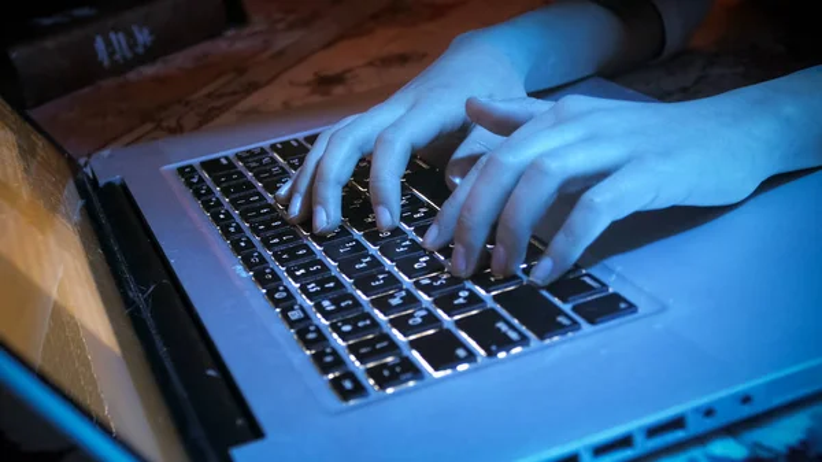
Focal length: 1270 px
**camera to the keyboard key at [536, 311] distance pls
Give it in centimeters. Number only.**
49.3

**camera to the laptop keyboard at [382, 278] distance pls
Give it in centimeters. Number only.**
53.6

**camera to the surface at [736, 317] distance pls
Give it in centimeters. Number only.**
47.1

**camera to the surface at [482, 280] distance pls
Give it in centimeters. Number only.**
52.2

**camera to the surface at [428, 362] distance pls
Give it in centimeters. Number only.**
47.3

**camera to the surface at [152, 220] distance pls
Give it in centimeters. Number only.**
61.9

